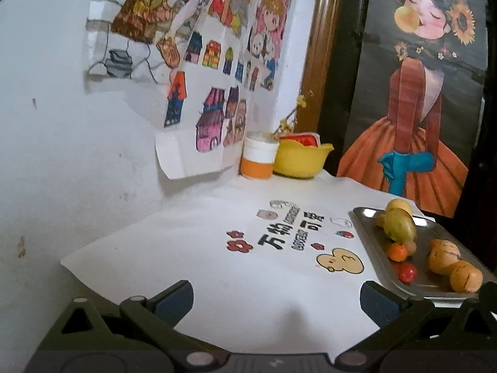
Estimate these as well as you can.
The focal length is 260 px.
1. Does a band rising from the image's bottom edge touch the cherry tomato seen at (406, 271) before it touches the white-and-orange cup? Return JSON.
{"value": "yes"}
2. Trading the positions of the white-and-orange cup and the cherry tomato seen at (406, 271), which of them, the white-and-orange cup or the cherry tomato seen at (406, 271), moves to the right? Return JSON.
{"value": "the white-and-orange cup"}
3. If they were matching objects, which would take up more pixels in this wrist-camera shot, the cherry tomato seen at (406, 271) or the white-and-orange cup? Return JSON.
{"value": "the cherry tomato"}
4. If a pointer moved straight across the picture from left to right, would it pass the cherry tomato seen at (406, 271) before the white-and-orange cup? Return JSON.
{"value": "no"}
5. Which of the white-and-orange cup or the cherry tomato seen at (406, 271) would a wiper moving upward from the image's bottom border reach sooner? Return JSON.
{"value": "the cherry tomato"}
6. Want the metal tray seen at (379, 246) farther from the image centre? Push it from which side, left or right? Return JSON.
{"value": "left"}
